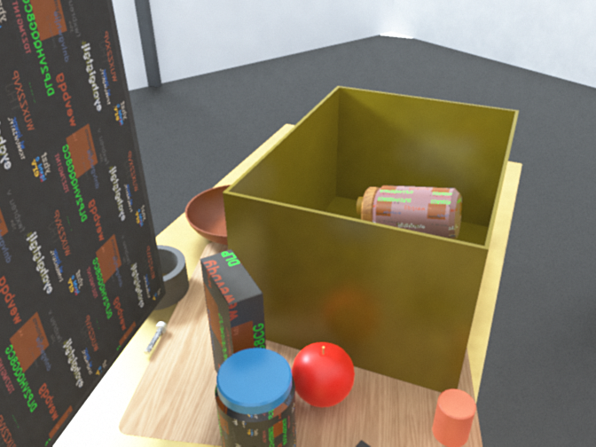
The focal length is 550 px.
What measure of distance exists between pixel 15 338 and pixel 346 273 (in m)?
0.337

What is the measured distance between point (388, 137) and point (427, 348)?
0.433 metres

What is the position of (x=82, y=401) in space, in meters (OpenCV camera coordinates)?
(-0.211, 0.174, 0.539)

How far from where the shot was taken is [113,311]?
0.570 meters

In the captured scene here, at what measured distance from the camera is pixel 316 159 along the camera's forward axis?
0.904 meters

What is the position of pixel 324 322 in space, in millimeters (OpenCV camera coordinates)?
(33, 123, 679)

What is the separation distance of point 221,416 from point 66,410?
143 mm

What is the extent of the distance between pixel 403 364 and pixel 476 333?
14.4 centimetres

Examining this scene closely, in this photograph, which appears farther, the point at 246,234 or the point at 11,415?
the point at 246,234

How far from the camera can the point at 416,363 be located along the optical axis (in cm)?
65.3

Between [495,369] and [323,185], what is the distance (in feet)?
3.382

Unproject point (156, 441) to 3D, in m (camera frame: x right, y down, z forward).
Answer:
(-0.157, 0.243, 0.612)

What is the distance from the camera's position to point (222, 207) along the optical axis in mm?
1000

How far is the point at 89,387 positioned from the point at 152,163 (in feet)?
7.929

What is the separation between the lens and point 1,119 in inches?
15.41

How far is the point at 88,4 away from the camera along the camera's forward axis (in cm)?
46.4

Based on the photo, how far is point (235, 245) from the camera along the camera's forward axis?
0.671 metres

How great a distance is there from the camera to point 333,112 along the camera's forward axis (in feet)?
3.066

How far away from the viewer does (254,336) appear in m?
0.576
